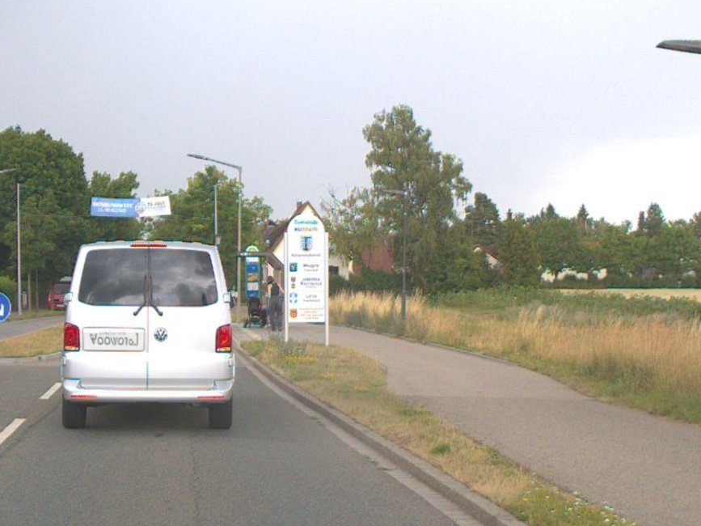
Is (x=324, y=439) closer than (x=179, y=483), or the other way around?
(x=179, y=483)

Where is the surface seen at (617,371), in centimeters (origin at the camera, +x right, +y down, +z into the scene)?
(406, 160, 2056)

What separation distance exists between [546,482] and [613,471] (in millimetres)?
1099

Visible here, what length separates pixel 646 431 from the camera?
14.4 metres

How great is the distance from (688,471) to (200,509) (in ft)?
14.9

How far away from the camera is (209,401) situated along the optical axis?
13.2 metres

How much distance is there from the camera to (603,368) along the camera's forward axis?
834 inches

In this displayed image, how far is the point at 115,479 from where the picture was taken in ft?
33.5

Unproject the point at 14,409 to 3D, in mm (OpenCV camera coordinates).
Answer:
(-4148, 1732, 15847)

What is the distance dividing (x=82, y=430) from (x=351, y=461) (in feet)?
11.5

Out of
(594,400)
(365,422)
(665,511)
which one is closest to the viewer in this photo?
(665,511)

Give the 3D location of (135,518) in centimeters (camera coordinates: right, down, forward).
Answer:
(-141, 160, 845)

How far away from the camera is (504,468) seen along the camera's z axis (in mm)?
10613

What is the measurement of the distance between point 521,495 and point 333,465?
2672 mm

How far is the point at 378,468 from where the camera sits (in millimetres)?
11344

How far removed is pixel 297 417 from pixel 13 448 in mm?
4251

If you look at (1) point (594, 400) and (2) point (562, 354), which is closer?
(1) point (594, 400)

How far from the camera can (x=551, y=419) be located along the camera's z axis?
15513 millimetres

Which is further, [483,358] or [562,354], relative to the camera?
[483,358]

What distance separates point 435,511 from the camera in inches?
358

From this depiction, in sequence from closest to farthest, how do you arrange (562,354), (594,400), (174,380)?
(174,380)
(594,400)
(562,354)

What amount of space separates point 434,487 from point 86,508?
9.39 feet

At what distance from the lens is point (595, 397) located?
1892cm
